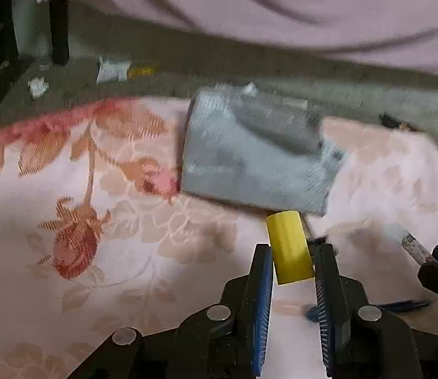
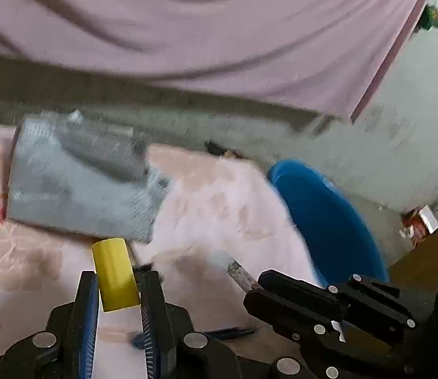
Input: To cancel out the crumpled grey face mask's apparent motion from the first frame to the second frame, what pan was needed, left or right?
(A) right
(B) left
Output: (B) left
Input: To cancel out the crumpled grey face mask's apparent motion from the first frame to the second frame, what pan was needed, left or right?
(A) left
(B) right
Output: (A) left
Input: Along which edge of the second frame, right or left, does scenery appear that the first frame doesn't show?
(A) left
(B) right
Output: (B) right
